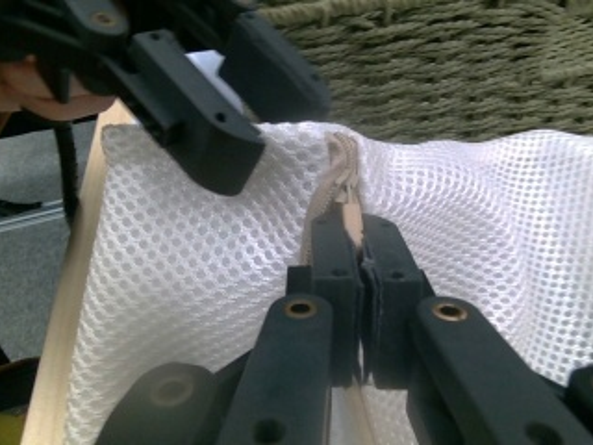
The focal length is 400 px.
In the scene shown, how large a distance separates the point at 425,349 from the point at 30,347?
1165 mm

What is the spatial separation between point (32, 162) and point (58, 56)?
1.658 metres

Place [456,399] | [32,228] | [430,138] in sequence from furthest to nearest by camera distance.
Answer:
1. [32,228]
2. [430,138]
3. [456,399]

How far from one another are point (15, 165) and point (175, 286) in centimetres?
172.3

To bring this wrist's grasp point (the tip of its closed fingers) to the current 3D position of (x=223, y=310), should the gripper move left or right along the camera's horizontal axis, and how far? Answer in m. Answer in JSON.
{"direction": "left", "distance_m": 0.032}

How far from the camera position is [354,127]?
0.658ft

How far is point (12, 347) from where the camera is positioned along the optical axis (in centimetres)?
99.2

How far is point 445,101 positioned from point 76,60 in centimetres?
16.6

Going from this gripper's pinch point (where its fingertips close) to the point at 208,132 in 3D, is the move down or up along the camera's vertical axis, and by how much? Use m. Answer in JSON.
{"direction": "up", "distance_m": 0.028}

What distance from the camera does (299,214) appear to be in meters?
0.101

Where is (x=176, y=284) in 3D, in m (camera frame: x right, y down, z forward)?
(-0.029, 0.015, 0.099)

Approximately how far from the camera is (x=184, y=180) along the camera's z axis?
103 mm

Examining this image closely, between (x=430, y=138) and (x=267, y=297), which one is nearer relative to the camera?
(x=267, y=297)

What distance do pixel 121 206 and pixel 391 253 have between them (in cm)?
6.5

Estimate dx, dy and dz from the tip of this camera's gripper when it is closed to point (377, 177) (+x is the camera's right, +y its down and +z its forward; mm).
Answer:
(9, -19, 0)

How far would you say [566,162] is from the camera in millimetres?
181

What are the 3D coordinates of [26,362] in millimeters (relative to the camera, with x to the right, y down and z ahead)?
(-253, 132, 388)

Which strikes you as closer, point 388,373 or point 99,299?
point 388,373

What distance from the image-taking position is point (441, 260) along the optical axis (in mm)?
132

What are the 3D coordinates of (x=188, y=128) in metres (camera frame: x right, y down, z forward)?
(-0.027, -0.023, 0.102)

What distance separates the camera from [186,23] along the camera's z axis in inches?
5.57

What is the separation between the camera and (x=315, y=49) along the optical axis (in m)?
0.170

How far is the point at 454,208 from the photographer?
0.126m

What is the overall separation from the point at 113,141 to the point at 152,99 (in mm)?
16

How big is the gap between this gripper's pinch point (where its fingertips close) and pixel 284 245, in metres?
0.020

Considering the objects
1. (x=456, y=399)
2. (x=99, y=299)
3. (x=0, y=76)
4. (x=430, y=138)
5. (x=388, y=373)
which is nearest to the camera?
(x=456, y=399)

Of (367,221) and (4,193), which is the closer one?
(367,221)
